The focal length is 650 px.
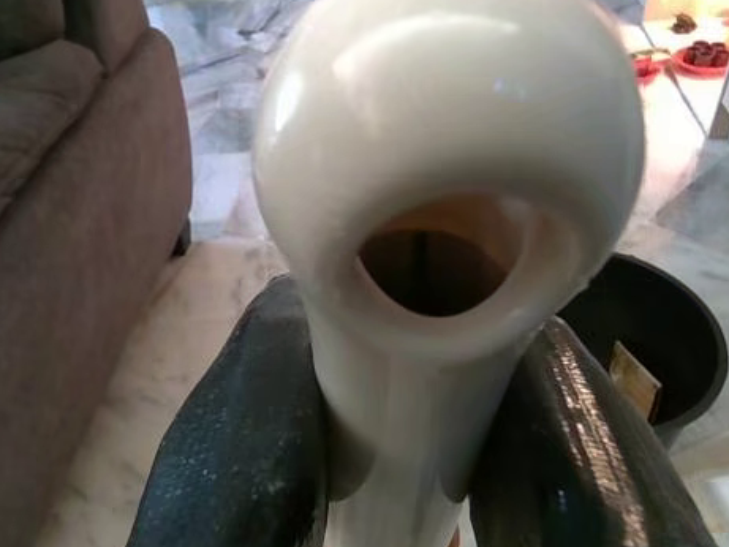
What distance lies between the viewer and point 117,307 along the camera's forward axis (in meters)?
0.956

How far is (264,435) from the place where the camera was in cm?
6.2

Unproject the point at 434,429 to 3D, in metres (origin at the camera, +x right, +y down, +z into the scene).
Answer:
(0.007, 0.015, 0.064)

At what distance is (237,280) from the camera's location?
1283 millimetres

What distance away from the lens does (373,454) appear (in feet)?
0.225

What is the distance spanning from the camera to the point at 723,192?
53.10 inches

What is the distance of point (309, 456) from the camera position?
6.4cm

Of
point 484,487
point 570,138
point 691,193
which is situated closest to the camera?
point 570,138

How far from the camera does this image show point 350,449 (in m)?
0.070

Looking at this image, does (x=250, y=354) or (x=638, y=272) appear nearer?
(x=250, y=354)

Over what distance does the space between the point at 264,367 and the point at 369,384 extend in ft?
0.047

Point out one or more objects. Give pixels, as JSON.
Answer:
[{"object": "cream broom handle", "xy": [441, 174]}]

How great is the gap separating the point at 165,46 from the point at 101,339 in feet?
1.683

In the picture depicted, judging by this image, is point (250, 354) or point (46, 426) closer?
point (250, 354)

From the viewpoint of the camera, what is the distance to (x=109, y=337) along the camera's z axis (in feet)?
3.082

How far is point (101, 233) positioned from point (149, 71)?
29.9 centimetres

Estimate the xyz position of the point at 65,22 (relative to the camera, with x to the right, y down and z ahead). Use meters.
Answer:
(-0.423, -0.355, 0.884)

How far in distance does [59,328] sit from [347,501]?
0.827 meters
